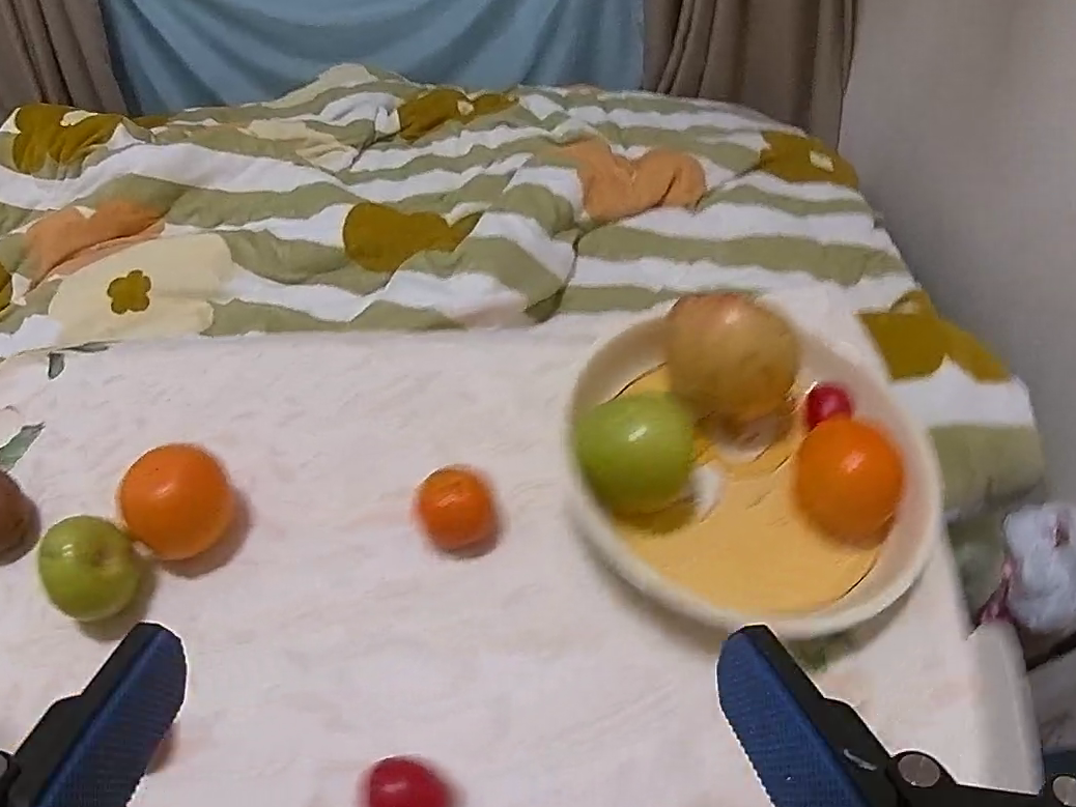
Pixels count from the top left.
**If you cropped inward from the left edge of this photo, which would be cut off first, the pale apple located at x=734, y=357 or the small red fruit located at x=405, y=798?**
The small red fruit.

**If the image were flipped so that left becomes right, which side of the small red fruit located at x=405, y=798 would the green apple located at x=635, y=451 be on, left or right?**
Left.

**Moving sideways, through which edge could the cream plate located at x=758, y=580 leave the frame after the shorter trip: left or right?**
Right.

